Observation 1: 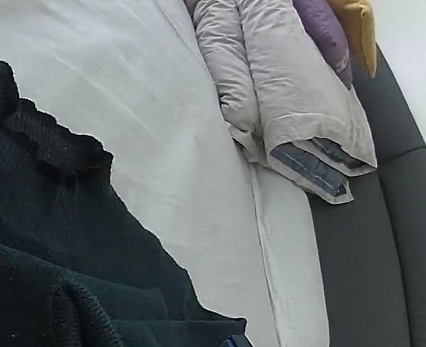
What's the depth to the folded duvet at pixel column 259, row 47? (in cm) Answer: Approx. 102.4 centimeters.
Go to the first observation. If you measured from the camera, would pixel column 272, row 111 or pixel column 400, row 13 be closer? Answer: Pixel column 272, row 111.
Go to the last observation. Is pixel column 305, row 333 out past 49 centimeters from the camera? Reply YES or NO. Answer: YES.
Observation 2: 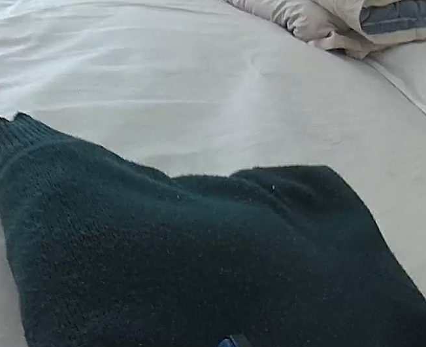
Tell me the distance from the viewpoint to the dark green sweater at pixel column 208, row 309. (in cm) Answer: Approx. 15.4 centimeters.
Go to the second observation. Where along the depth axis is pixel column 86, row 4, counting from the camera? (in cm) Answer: Approx. 56.7 centimeters.
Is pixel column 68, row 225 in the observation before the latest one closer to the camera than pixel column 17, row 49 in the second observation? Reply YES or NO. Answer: YES.
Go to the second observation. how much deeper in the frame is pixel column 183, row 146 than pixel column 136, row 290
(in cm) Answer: Approx. 14.2 centimeters.
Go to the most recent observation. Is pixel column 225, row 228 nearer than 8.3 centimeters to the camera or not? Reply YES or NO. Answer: NO.
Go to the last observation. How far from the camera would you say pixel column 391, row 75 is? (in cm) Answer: Approx. 88.3 centimeters.
